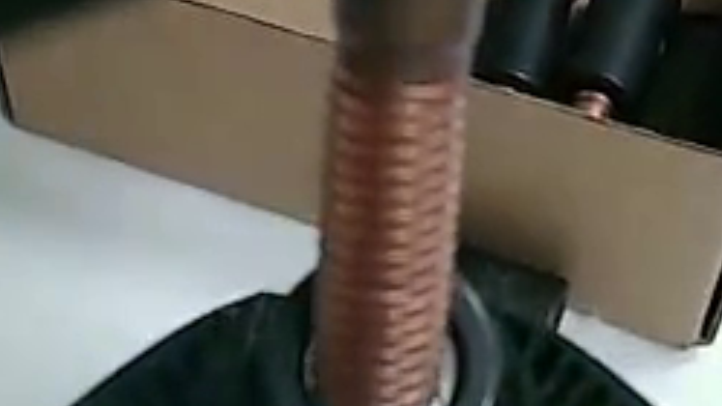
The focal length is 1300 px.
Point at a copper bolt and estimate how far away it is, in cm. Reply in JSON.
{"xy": [418, 68], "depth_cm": 10.4}
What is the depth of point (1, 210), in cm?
29.6
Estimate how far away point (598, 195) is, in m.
0.265
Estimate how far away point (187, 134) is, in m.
0.296
